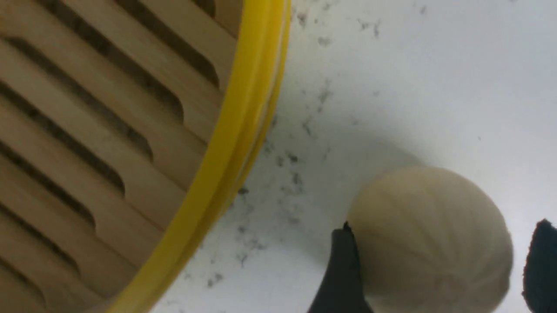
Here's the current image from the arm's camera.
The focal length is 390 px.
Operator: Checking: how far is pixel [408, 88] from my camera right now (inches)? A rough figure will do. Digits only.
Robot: 6
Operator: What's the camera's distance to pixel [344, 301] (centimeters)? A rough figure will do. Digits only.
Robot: 8
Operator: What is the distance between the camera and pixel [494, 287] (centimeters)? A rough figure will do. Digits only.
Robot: 11
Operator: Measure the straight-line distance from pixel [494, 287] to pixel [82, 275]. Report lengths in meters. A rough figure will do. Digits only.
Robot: 0.12
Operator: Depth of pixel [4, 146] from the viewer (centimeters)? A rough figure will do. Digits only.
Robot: 12
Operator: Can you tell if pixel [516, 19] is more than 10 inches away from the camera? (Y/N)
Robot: N.
